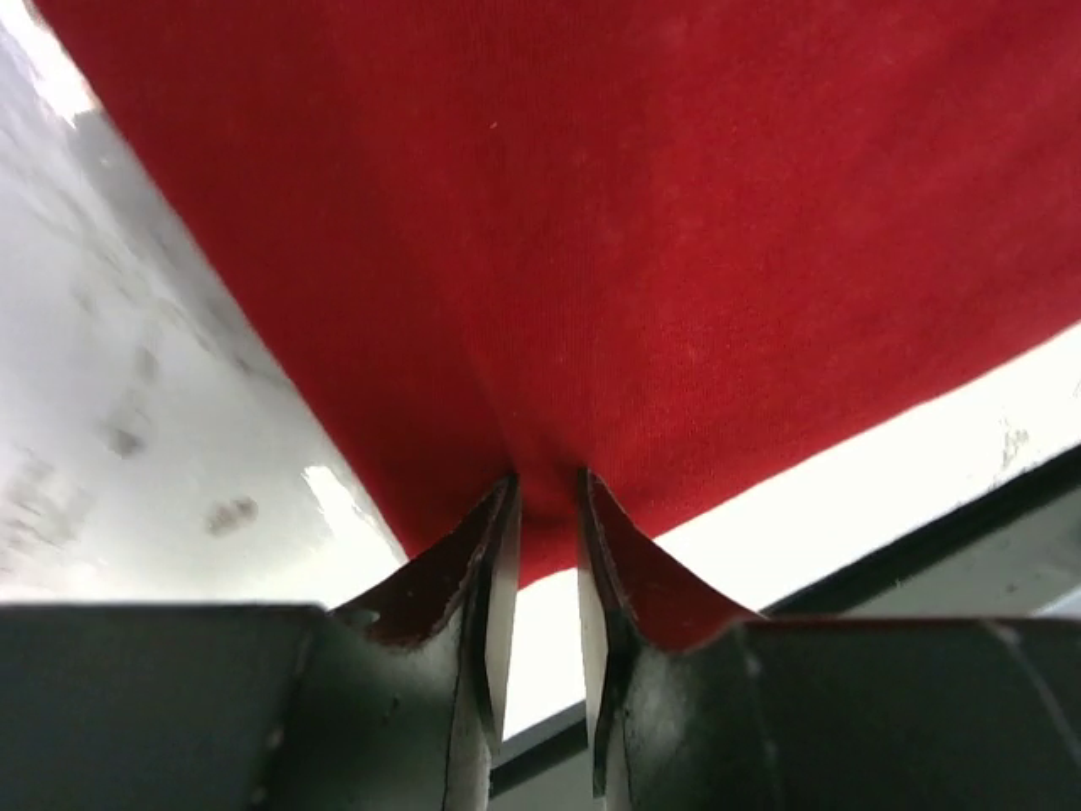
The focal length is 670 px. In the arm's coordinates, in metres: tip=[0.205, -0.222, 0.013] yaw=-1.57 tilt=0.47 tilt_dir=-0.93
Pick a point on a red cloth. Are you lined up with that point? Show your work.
Red cloth: at (642, 237)
Going straight down, the gripper lands at: (532, 474)
Error right in the image ≈ 0.023 m
Error up in the image ≈ 0.054 m
Image right, in the arm's axes = (cos(yaw), sin(yaw)) = (cos(-1.57), sin(-1.57)) = (0.001, -1.000)
Image up, in the arm's axes = (-sin(yaw), cos(yaw)) = (1.000, 0.001)
Move = error right * image right + error up * image up = 0.023 * (0.001, -1.000) + 0.054 * (1.000, 0.001) = (0.054, -0.023) m
New position = tip + move = (0.205, -0.222) + (0.054, -0.023) = (0.259, -0.245) m
Distance to move = sqrt(0.054^2 + (-0.023)^2) = 0.059 m
Lined up (within 0.02 m)? 0.059 >= 0.02, so no
